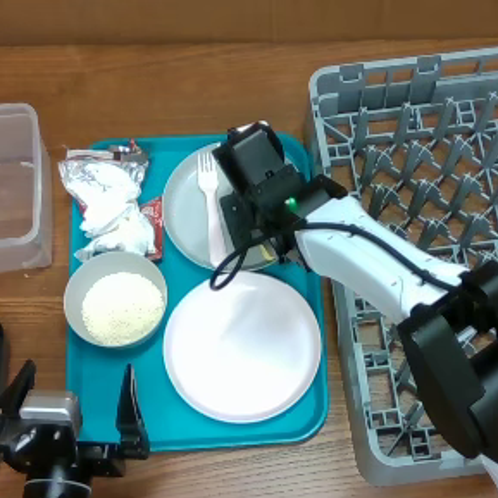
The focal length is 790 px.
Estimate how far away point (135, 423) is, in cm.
69.9
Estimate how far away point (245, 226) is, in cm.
89.6
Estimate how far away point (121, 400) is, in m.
0.717
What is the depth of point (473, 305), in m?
0.594
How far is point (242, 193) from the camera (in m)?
0.797
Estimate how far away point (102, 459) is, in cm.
68.5
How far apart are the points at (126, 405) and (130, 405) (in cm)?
0.3
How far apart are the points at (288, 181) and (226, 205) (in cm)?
13.4
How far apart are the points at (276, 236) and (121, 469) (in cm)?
25.9
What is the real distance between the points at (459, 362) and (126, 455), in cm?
34.6
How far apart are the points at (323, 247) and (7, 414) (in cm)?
32.4
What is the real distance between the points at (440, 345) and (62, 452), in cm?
34.6
